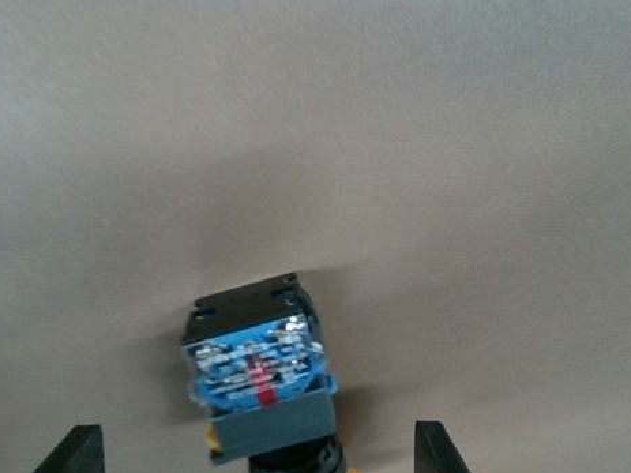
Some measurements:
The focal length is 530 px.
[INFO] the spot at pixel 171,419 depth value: 172mm.
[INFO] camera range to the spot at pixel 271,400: 142mm.
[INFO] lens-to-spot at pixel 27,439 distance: 168mm.
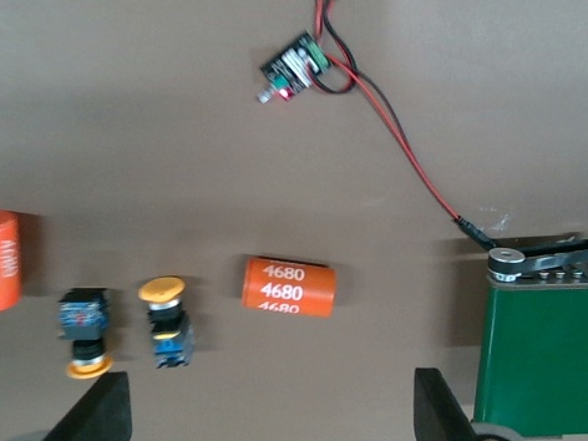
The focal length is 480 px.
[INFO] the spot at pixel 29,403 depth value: 508mm.
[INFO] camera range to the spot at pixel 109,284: 467mm.
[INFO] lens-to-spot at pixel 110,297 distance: 471mm.
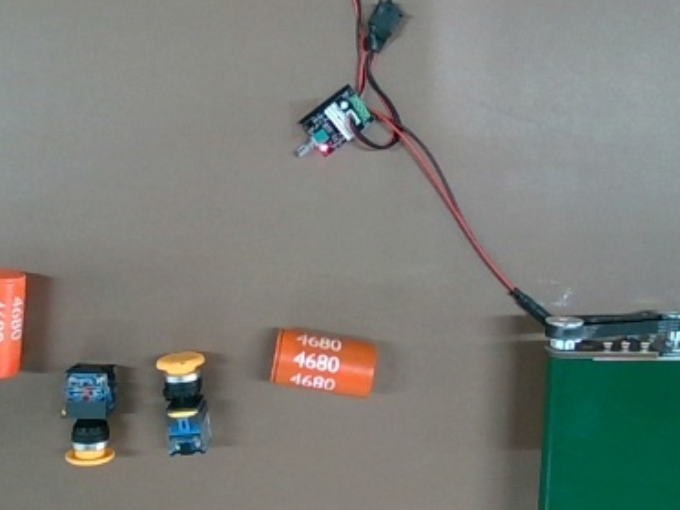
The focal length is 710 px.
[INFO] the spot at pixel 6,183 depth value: 563mm.
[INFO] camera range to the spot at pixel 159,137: 563mm.
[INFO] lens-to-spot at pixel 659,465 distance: 541mm.
